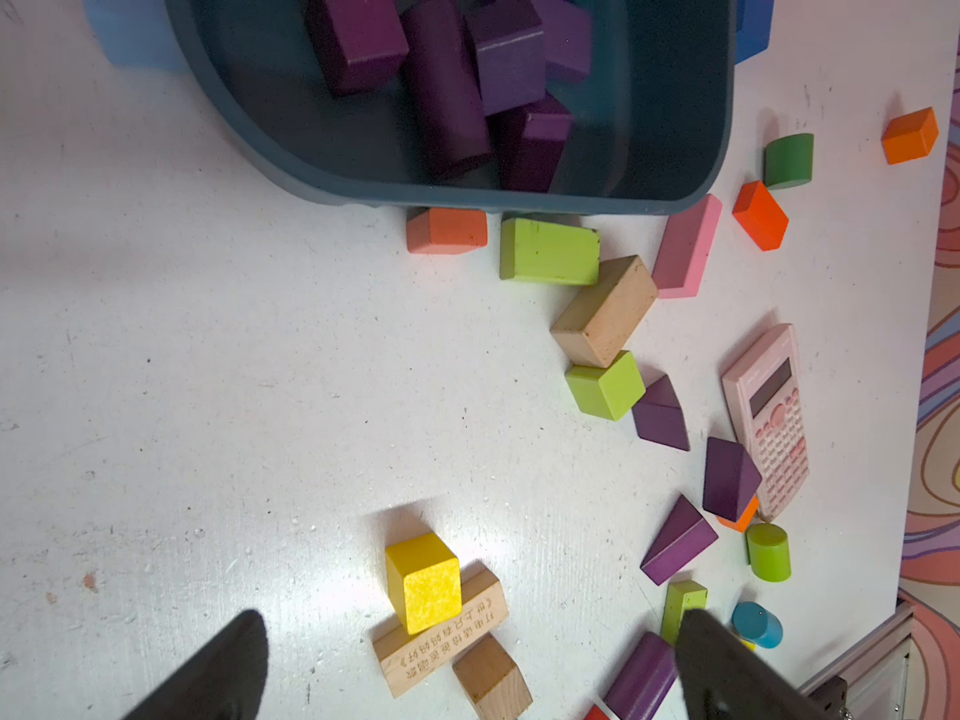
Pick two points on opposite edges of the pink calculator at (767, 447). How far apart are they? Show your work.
True span ≈ 15.2 cm
Opposite edges: (757, 340), (774, 518)
Apparent span = √((774 − 757)² + (518 − 340)²) = 179 px
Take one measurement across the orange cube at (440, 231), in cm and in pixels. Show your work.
True span ≈ 3.8 cm
Opposite edges: (406, 231), (487, 231)
Apparent span = 487 − 406 = 81 px
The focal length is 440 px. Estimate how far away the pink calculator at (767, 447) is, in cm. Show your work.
Distance = focal length × true span / apparent span = 440 × 15.2 / 179 = 37.4 cm
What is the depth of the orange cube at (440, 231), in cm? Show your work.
Distance = focal length × true span / apparent span = 440 × 3.8 / 81 = 20.6 cm
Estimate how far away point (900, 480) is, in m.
0.54
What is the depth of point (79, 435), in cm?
16.6
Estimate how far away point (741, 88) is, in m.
0.32
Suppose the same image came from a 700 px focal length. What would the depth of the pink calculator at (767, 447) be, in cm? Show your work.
Distance = focal length × true span / apparent span = 700 × 15.2 / 179 = 59.4 cm
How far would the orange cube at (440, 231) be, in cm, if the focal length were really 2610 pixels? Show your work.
Distance = focal length × true span / apparent span = 2610 × 3.8 / 81 = 122.4 cm
